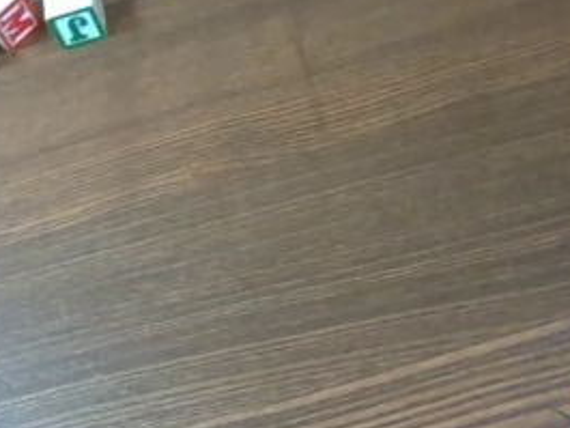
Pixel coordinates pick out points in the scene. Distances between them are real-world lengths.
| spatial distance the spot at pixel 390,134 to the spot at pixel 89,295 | 174 mm |
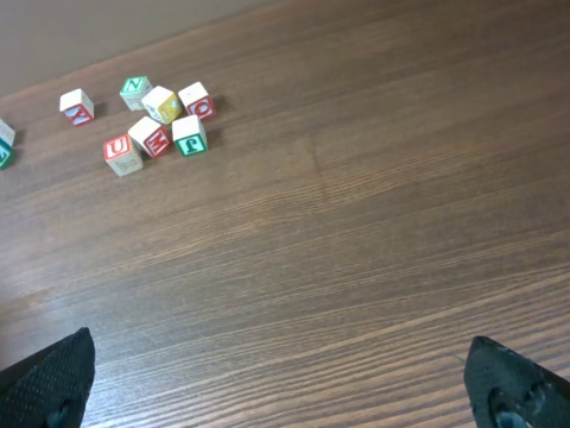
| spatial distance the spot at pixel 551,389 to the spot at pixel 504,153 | 347 mm |
